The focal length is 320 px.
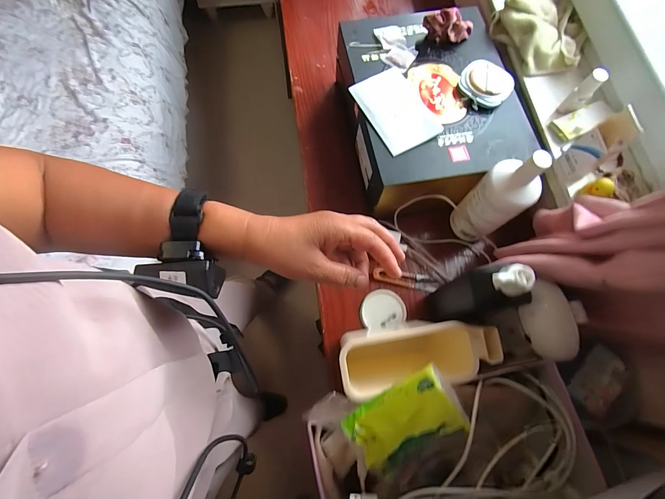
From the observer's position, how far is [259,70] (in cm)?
170.0

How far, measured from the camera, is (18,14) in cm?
101.5

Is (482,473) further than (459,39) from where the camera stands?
No

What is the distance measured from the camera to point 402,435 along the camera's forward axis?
12.19 inches

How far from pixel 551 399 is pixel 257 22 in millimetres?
1881

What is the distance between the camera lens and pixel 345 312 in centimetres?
50.3

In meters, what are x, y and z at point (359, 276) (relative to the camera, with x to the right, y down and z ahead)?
(0.025, 0.026, 0.306)

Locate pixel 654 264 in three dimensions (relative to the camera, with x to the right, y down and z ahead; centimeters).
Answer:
(24.4, 1.2, 24.4)

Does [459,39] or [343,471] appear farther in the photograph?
[459,39]

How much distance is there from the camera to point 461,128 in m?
0.474

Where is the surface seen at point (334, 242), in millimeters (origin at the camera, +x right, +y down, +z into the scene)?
(2, -7, 288)

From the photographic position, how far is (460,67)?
1.703 feet

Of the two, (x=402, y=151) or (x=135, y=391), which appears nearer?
(x=135, y=391)

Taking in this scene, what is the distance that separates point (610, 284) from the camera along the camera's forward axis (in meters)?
0.279

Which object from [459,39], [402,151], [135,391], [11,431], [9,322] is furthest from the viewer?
[459,39]

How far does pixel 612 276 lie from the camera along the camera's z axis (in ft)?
0.902

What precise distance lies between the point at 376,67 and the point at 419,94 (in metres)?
0.083

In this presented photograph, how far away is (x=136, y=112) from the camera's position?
95.5 cm

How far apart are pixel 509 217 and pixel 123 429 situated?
46.7 centimetres

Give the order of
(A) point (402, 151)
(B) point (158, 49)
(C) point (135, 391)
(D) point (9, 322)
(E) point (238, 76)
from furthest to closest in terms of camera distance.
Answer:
(E) point (238, 76)
(B) point (158, 49)
(A) point (402, 151)
(C) point (135, 391)
(D) point (9, 322)

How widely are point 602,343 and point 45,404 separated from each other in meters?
0.546

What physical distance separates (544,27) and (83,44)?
4.036ft

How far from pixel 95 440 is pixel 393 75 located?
1.744 feet
